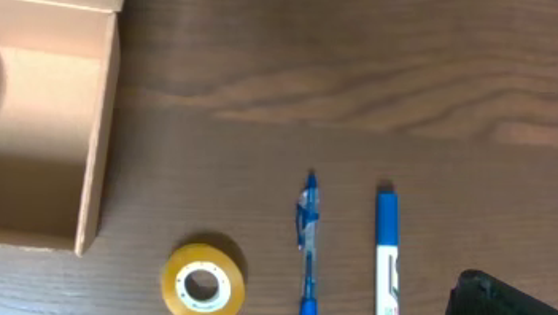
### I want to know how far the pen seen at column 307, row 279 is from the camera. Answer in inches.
roughly 15.3 in

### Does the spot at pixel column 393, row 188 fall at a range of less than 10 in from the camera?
no

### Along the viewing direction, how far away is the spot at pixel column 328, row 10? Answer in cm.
roughly 41.1 cm

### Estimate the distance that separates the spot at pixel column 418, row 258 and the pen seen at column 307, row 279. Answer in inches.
roughly 3.5 in

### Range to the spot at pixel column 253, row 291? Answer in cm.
roughly 38.1 cm

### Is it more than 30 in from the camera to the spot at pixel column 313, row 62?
no

